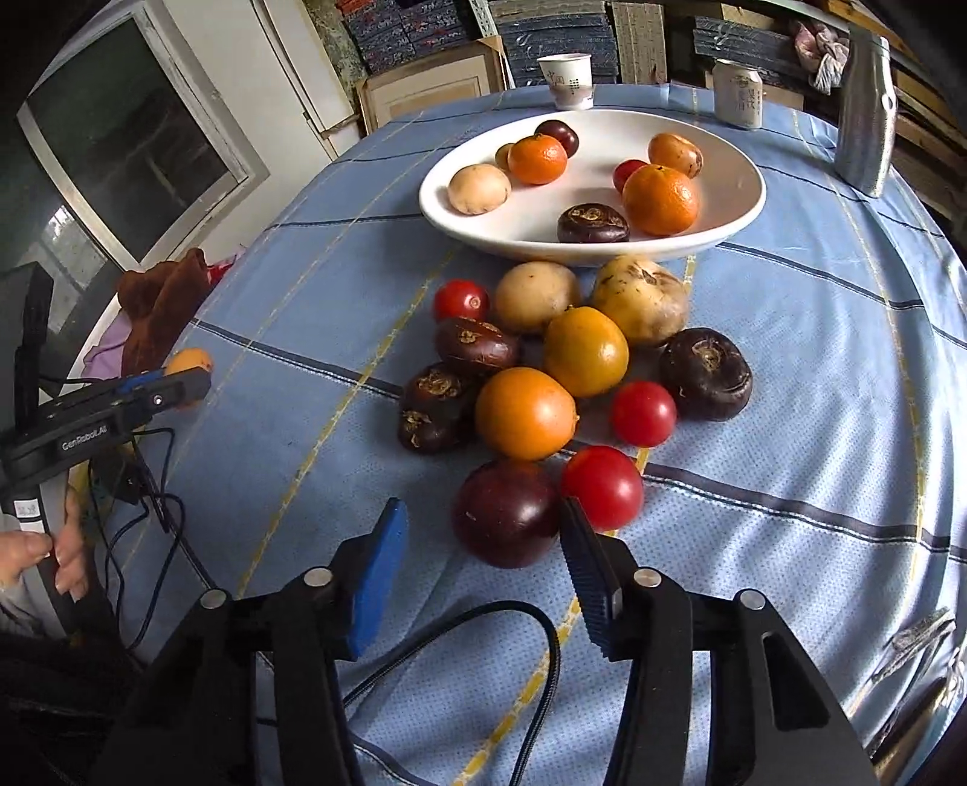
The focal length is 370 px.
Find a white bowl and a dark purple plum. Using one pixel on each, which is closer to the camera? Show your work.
White bowl: at (747, 200), depth ≈ 16.1 cm
Dark purple plum: at (506, 513), depth ≈ 11.6 cm
Depths: 11.6 < 16.1
Closer: dark purple plum
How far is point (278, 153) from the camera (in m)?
0.978
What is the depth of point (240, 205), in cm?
94.5
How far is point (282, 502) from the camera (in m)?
0.184
